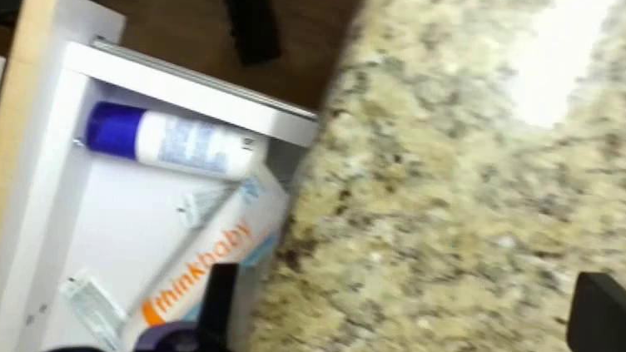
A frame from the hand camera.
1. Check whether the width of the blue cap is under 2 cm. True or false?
false
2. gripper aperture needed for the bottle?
3.6 cm
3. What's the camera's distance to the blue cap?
39.5 cm
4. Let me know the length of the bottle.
11.7 cm
